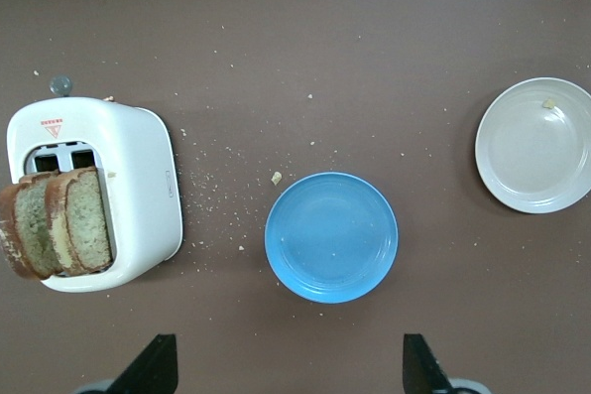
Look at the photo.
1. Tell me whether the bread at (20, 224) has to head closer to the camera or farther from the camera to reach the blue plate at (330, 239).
farther
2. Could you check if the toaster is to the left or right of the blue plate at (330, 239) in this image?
left
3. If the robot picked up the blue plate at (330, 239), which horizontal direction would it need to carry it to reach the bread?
left
